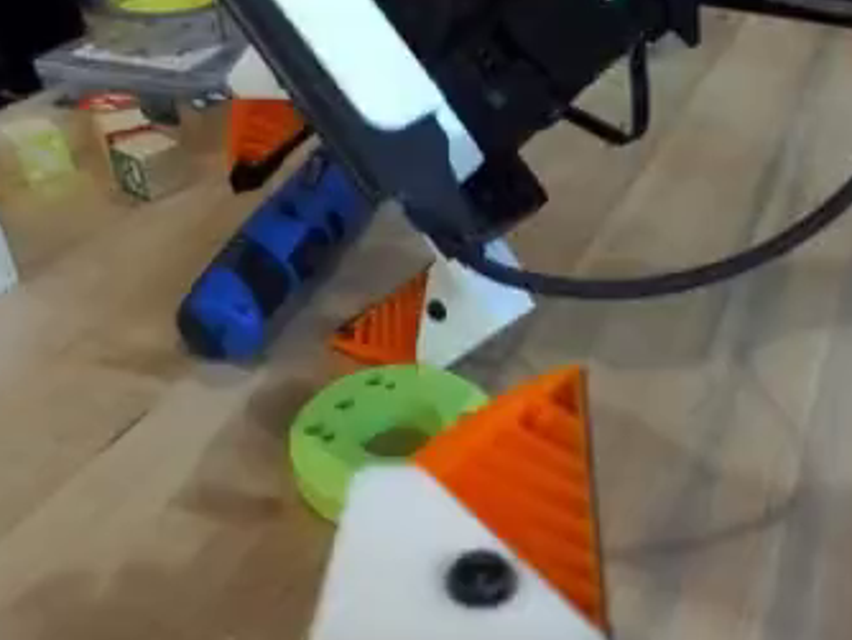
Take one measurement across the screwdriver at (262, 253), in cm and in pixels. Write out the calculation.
Actual span ≈ 4.4 cm
Edge pixels: (238, 233), (306, 290)
Span in pixels = √((306 − 238)² + (290 − 233)²) = 89 px
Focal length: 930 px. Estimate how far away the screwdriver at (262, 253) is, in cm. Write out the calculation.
Depth = focal length × actual span / span in pixels = 930 × 4.4 / 89 = 46.0 cm
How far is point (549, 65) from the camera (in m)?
0.369
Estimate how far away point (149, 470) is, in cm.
39.1
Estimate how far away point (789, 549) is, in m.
0.371
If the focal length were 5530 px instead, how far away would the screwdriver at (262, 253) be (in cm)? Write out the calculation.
Depth = focal length × actual span / span in pixels = 5530 × 4.4 / 89 = 273.4 cm
